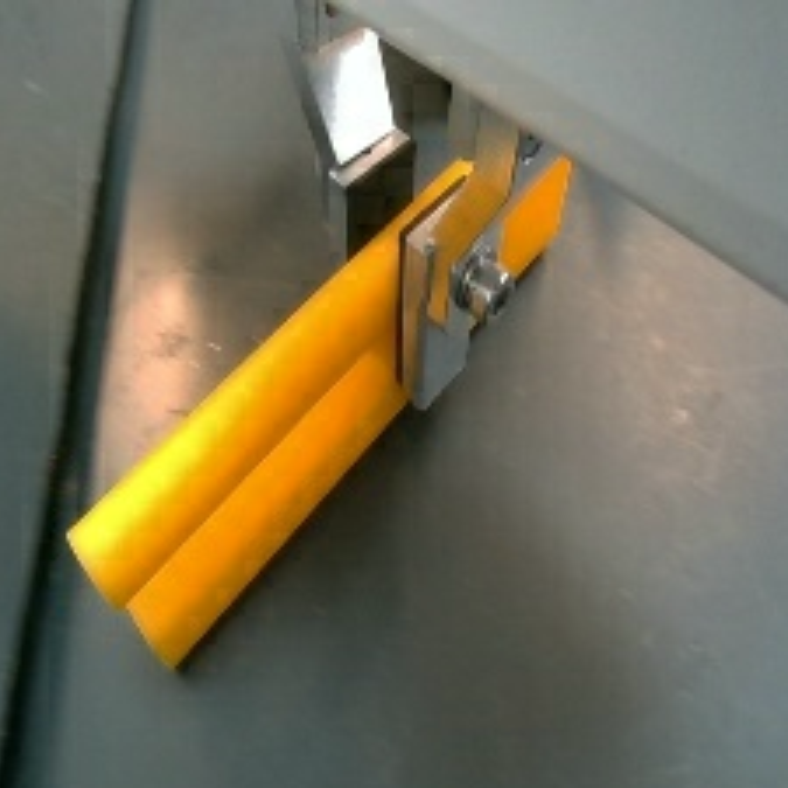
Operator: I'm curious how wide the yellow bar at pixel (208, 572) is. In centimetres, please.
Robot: 1.6
